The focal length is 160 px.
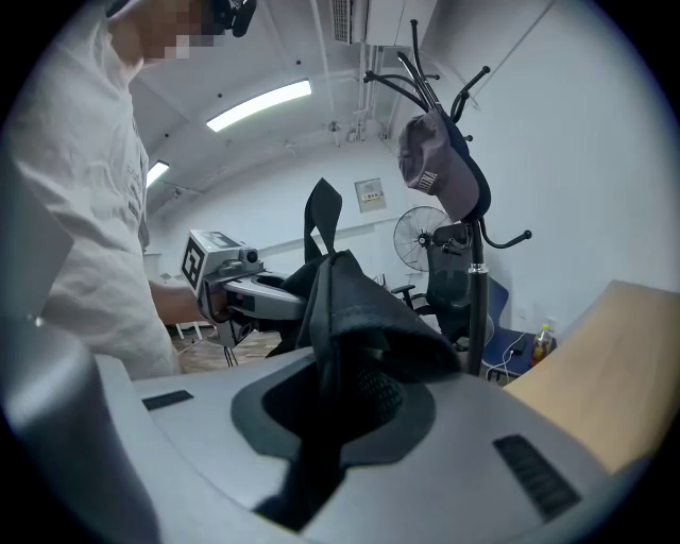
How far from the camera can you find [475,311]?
35.7 centimetres

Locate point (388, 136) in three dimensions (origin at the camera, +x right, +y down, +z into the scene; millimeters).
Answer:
(875, -2493, 2381)

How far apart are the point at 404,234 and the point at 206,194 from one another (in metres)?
3.94

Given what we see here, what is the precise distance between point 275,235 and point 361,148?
7.325ft

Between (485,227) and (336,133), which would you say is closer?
(485,227)

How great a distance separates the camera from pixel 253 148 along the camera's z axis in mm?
2171

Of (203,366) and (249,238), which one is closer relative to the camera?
(203,366)

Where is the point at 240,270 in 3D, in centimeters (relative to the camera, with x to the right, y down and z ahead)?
(-12.9, -0.1, 18.7)

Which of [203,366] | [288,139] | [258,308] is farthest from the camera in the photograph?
[288,139]

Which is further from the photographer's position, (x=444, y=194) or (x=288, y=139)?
(x=288, y=139)

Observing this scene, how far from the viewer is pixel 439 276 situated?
4.395ft

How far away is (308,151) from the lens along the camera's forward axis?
2.49m

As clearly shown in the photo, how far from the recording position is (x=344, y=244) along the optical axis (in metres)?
2.75

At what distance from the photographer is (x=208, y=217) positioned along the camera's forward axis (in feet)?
8.91

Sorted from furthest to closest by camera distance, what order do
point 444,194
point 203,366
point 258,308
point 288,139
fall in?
1. point 288,139
2. point 203,366
3. point 444,194
4. point 258,308

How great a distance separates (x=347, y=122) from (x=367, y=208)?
1.47 metres

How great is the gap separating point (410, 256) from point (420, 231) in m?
0.36

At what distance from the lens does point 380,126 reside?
2181 millimetres

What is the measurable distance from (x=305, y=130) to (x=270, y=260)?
91.91 inches

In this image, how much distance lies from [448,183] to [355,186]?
262.6cm

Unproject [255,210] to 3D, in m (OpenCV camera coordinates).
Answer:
(-1.588, -1.127, 2.675)

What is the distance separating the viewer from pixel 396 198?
2580 mm

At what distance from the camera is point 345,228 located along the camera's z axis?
106.64 inches
